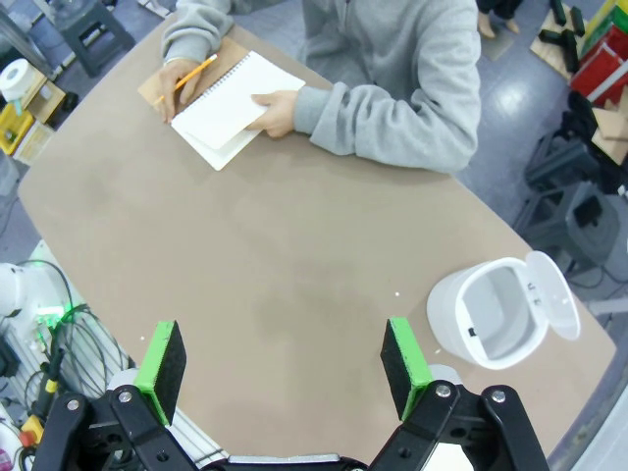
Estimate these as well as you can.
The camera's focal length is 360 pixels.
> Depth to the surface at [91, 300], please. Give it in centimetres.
55.7 cm
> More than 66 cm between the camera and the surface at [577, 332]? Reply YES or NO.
NO
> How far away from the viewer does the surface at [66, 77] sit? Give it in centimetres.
166.7 cm
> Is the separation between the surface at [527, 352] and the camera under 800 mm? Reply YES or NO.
YES
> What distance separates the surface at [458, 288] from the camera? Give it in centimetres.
40.9 cm
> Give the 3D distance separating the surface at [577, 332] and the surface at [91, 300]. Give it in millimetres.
734 mm
